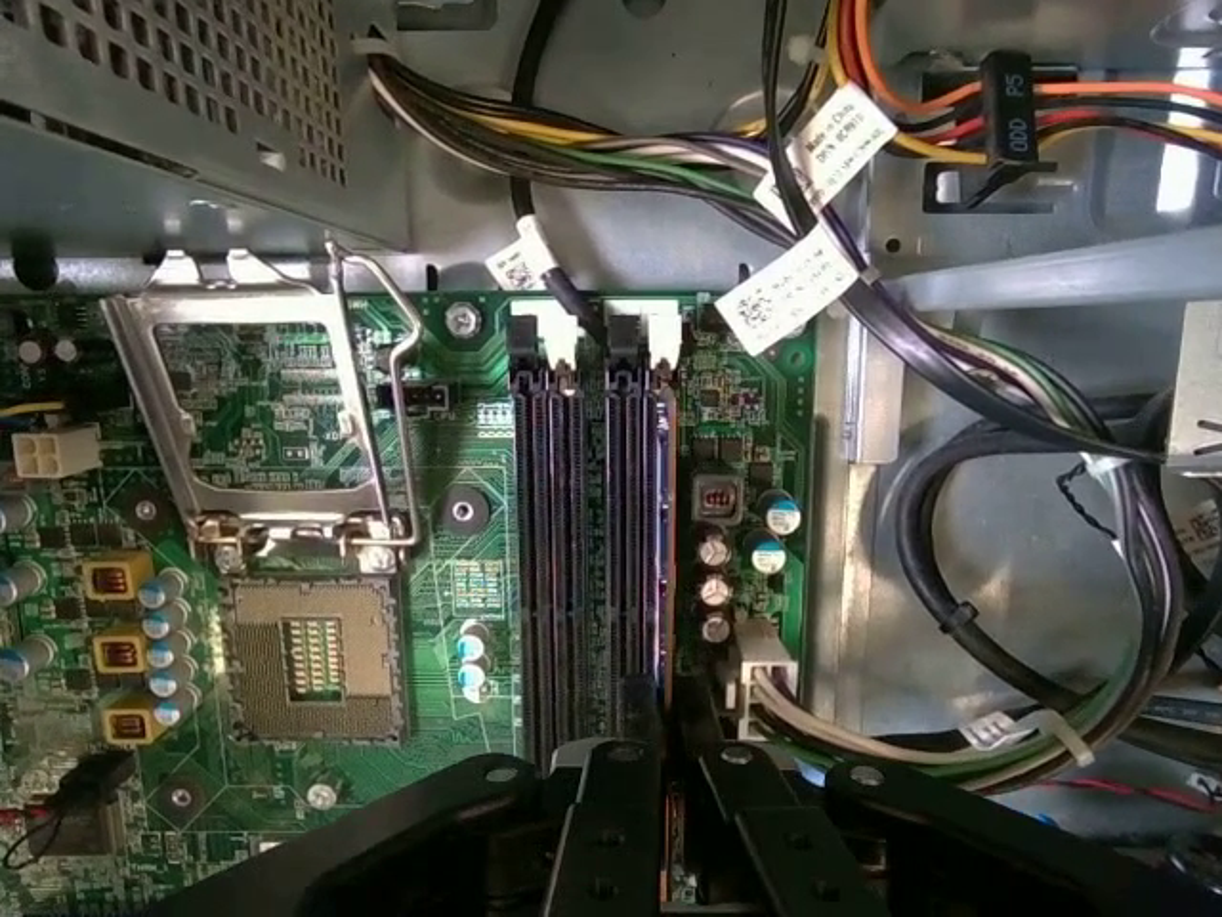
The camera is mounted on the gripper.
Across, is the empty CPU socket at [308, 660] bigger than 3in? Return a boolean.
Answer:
false
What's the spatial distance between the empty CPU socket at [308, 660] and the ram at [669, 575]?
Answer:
around 3.6in
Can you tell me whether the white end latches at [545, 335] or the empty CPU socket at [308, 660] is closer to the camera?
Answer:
the white end latches
